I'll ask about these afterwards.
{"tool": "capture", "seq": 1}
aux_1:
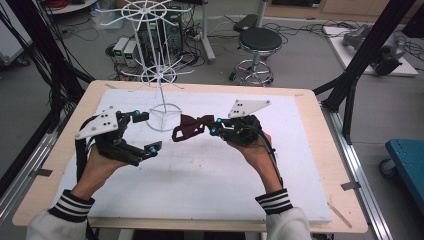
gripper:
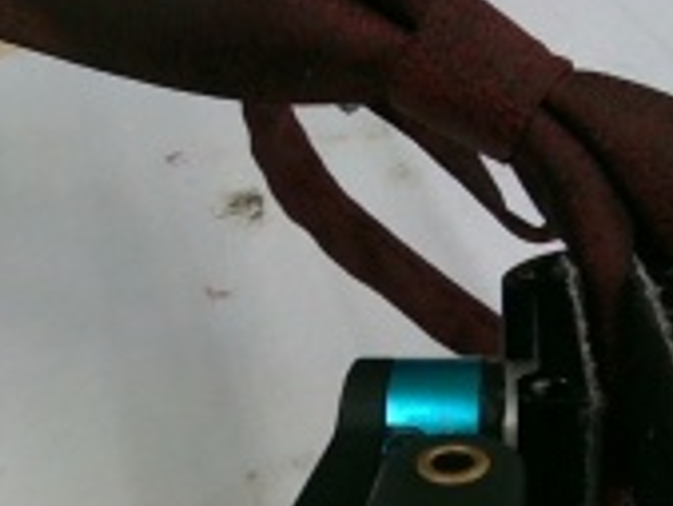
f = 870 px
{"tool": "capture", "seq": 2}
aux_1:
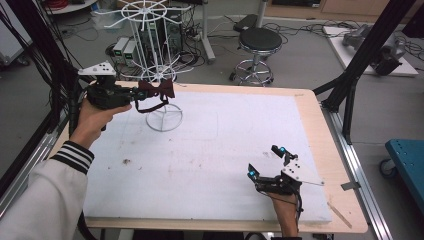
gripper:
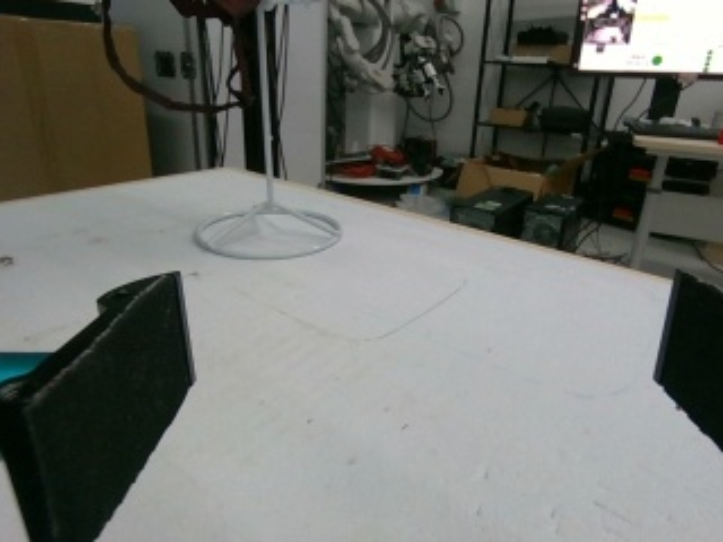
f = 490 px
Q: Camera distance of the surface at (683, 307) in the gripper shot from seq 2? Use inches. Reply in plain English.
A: Maybe 3.1 in.
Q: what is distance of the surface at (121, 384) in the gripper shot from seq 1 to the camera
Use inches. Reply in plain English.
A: Roughly 13.4 in.
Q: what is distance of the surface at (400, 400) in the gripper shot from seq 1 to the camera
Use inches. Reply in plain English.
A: Depth: 3.4 in.
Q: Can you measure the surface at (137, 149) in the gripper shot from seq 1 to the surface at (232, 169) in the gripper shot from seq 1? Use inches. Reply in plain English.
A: Approximately 2.0 in.
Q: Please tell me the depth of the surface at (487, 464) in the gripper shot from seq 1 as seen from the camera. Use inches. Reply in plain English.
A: Roughly 2.7 in from the viewpoint.
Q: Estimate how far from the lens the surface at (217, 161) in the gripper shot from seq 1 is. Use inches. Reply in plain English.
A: The surface at (217, 161) in the gripper shot from seq 1 sits about 17.2 in away.
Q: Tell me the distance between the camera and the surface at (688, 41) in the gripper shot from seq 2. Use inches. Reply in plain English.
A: Around 54.7 in.
